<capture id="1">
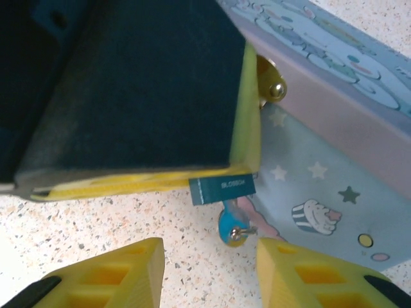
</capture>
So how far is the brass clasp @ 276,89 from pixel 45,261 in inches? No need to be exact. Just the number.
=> 7
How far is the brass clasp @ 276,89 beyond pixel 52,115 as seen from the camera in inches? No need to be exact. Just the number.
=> 2
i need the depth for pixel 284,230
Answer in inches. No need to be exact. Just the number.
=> 5
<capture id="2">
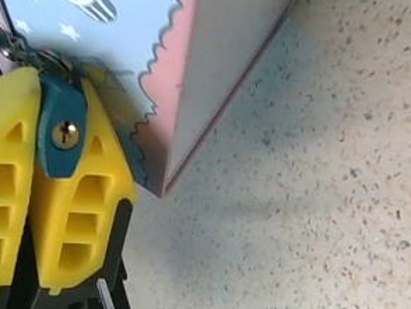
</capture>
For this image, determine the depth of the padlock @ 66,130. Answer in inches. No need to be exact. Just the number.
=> 6
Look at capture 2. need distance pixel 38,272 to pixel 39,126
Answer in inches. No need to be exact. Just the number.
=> 2
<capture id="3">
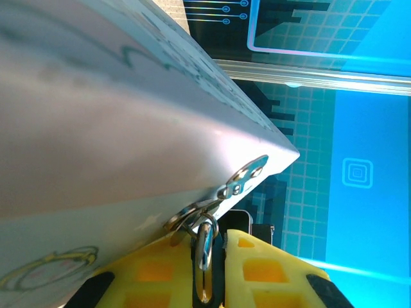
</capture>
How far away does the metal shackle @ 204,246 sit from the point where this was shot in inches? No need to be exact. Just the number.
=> 3
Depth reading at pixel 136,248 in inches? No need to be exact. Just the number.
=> 3
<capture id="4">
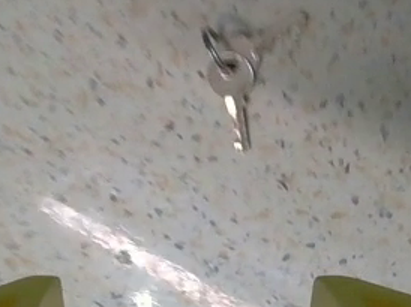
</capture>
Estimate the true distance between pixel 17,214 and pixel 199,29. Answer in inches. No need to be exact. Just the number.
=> 4
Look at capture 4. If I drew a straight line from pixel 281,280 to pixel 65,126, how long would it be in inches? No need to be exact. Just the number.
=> 3
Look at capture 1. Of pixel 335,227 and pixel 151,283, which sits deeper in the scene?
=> pixel 335,227
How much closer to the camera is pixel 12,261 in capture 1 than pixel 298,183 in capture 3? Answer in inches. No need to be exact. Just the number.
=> 20
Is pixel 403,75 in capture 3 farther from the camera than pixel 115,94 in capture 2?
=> Yep
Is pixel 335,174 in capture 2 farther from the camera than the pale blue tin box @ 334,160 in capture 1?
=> Yep
